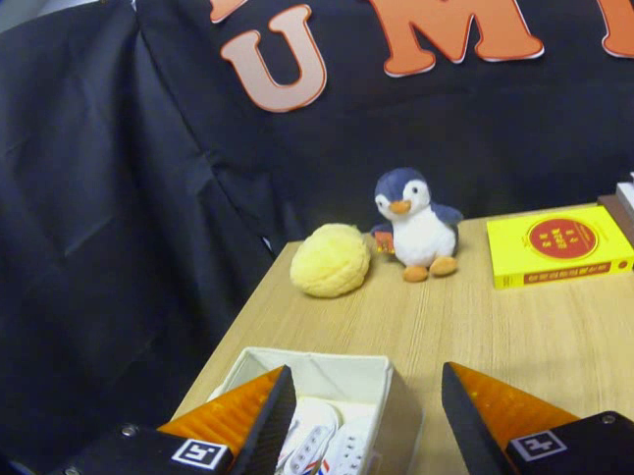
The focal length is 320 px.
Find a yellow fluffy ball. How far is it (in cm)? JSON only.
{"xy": [330, 260], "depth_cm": 58.2}
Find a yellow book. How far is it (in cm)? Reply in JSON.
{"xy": [557, 245], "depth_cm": 49.2}
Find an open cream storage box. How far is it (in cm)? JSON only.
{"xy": [386, 424], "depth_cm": 23.5}
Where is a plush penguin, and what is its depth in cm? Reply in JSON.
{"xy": [416, 225], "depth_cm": 56.8}
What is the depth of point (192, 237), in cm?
92.5
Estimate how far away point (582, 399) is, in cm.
28.3
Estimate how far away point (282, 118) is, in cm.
80.3
